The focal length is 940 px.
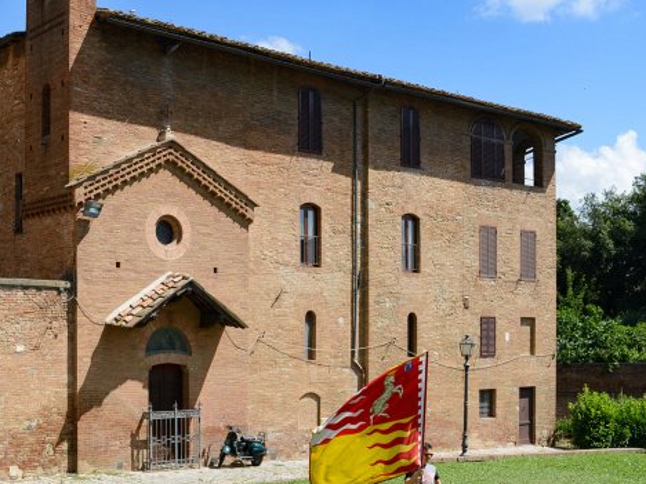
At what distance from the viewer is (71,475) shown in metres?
20.8

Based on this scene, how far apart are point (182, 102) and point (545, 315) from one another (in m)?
16.8

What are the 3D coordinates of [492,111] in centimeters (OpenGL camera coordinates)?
(569, 441, -3234)

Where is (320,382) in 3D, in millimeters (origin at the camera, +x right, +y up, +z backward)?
(-84, -4135, -27219)

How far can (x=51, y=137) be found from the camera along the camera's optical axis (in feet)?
74.7

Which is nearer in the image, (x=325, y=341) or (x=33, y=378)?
(x=33, y=378)

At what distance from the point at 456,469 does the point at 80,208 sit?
35.1 feet

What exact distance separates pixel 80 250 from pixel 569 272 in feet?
108

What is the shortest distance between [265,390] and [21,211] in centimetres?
809

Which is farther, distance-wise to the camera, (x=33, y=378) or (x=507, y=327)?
(x=507, y=327)

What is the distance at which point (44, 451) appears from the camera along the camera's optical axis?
2060cm

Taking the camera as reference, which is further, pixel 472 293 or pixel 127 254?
pixel 472 293

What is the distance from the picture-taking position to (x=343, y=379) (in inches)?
1092

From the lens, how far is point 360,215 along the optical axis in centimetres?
2859

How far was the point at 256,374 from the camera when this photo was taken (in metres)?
25.3

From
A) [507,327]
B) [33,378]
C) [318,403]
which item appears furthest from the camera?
[507,327]

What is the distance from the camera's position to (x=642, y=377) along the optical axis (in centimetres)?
3638

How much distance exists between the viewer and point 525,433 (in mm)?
33684

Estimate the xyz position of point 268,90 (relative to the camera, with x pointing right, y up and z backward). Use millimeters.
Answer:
(-1575, 4272, -26686)

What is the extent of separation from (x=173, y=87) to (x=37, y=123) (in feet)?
11.7

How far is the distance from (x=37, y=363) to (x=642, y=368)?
2461cm

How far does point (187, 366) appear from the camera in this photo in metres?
23.2

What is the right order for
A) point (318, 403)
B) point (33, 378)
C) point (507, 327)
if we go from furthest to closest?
point (507, 327)
point (318, 403)
point (33, 378)
